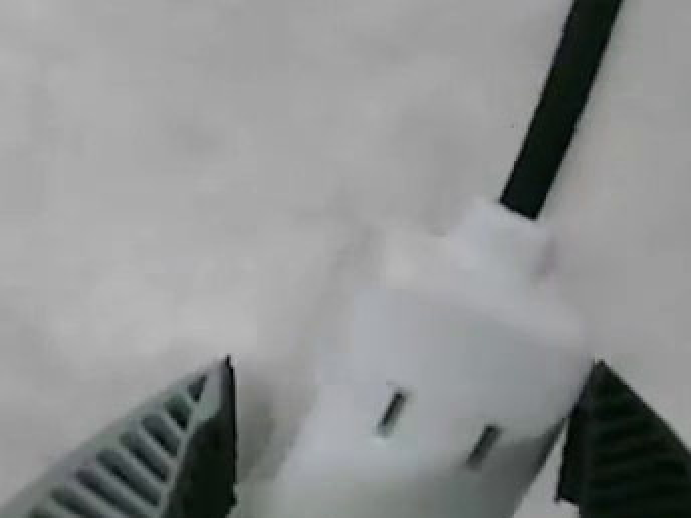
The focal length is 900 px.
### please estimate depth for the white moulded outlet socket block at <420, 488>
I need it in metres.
0.116

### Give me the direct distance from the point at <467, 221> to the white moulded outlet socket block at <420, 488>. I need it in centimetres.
3.5

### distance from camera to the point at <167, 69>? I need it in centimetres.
11.3

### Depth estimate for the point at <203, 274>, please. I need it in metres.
0.125

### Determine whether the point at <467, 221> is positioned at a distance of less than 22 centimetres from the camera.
yes

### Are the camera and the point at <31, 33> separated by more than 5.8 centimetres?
yes

